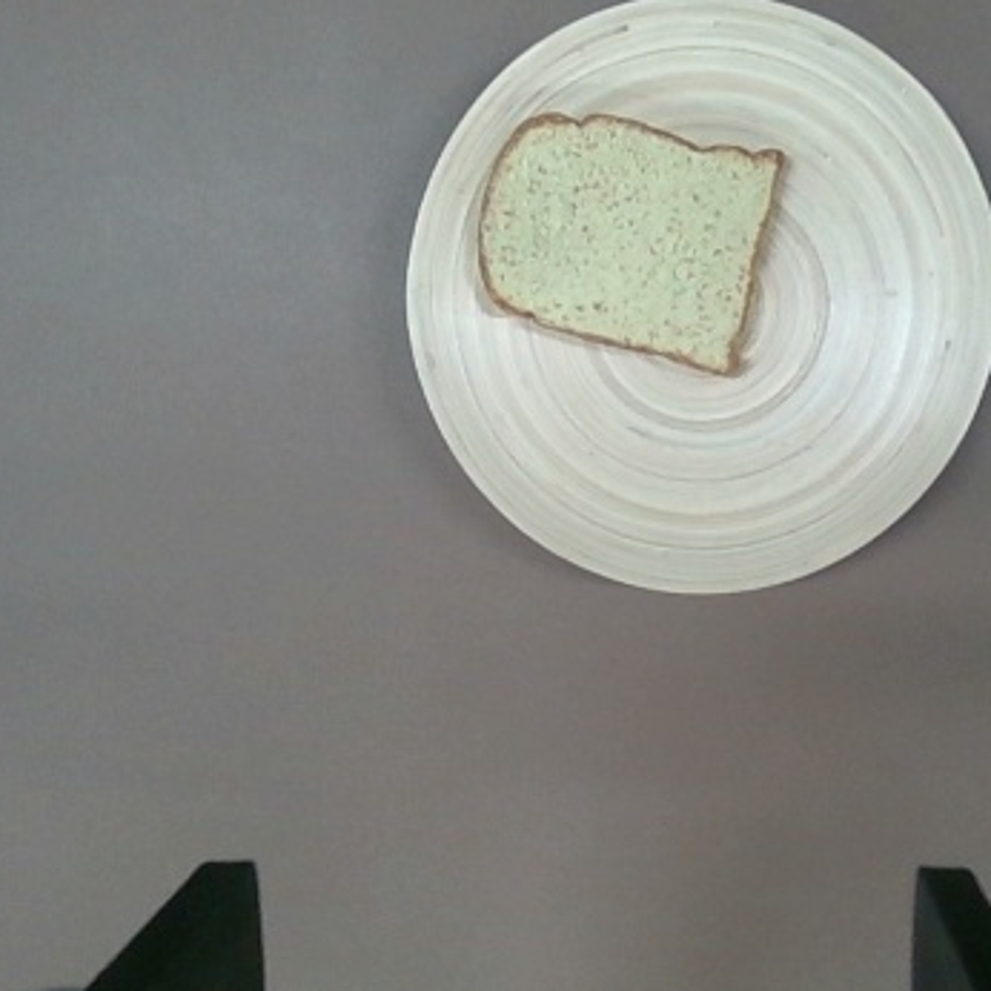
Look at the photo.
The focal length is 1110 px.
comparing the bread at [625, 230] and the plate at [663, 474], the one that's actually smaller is the bread.
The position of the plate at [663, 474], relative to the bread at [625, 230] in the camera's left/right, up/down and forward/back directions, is 1 inch to the right, 5 inches down and 2 inches forward.
